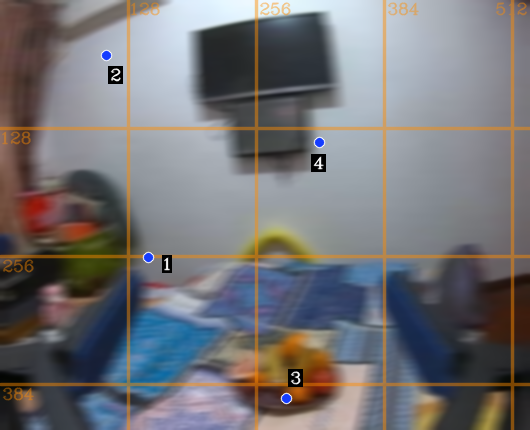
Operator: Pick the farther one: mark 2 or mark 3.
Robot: mark 2
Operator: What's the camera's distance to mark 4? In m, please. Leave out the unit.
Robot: 1.51
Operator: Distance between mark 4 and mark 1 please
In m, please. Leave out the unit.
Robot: 1.28
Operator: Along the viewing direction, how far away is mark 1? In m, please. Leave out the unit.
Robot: 1.84
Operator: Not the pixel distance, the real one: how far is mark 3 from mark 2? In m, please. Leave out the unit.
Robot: 2.12
